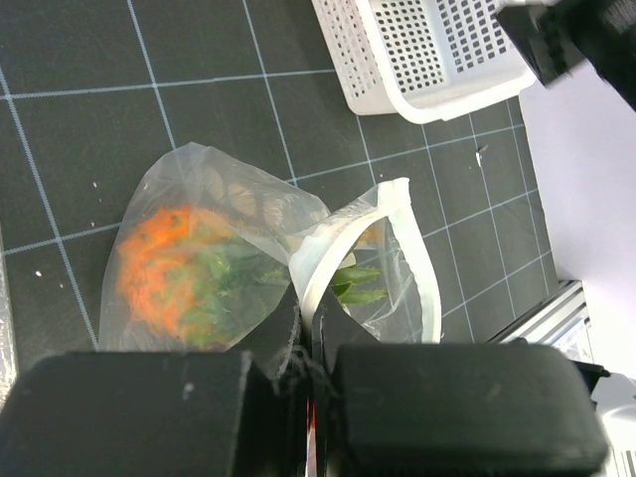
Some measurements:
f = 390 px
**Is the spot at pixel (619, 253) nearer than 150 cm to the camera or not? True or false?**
true

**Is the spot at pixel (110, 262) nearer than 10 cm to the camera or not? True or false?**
false

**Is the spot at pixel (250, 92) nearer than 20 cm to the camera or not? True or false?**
false

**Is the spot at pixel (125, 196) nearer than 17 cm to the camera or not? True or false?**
false

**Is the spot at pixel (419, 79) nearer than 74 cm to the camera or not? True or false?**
true

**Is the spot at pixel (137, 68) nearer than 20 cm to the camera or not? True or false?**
false

